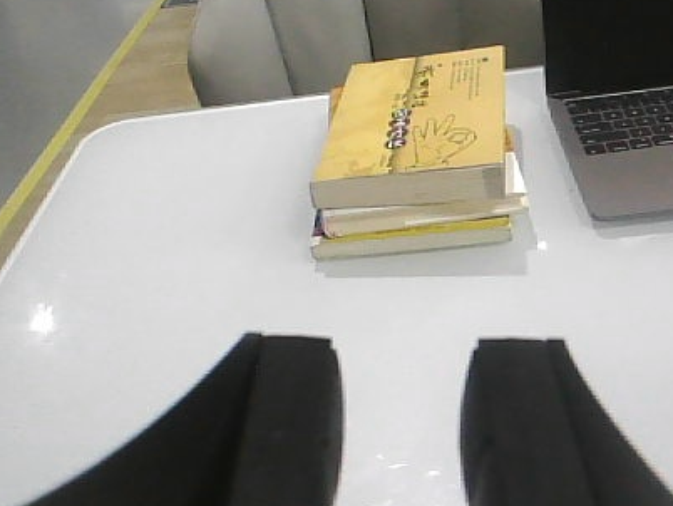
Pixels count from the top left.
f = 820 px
in the picture how much farther away pixel (349,267) is than pixel (414,366)
A rough figure will do.
Answer:
Taking pixel (414,366) as the reference, pixel (349,267) is farther away by 4 inches.
Can you measure pixel (548,250) to pixel (615,170)? A rough figure will do.
Answer:
The actual distance between pixel (548,250) and pixel (615,170) is close to 4 inches.
So how far away from us is pixel (46,364) in this picture? A rough figure will do.
Answer:
The scene depth at pixel (46,364) is 23 inches.
What is the distance between the camera and pixel (548,250)? A rough figure will do.
Answer:
The distance from the camera to pixel (548,250) is 23 inches.
Estimate the distance between the camera and pixel (615,170). A rough figure will do.
Answer:
From the viewpoint of this photo, pixel (615,170) is 25 inches away.
